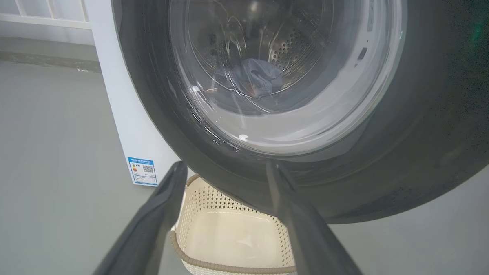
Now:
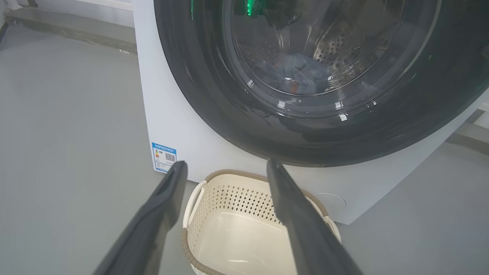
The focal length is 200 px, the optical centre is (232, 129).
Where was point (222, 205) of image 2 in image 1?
[205, 206]
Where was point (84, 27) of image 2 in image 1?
[35, 50]
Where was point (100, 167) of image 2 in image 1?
[77, 190]
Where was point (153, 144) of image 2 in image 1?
[129, 158]
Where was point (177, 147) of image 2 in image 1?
[152, 159]
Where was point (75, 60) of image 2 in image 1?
[30, 85]
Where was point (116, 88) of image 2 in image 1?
[80, 109]
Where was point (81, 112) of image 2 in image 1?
[46, 138]
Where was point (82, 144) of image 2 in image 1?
[53, 171]
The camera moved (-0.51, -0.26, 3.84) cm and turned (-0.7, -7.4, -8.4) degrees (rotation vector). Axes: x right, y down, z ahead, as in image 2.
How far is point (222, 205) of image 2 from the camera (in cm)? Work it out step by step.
Match in image 1: (205, 206)
Lens distortion: small
Without the rotation = (205, 206) rotated by (0.7, 7.4, 8.4) degrees = (220, 199)
Disparity in y = 199 − 205 = -6 px, too small to triangulate
Depth by eye ≈ 51.7 cm
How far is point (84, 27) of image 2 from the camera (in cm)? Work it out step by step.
Match in image 1: (35, 50)
Lens distortion: too large to triangulate
Depth by eye ≈ 103.8 cm
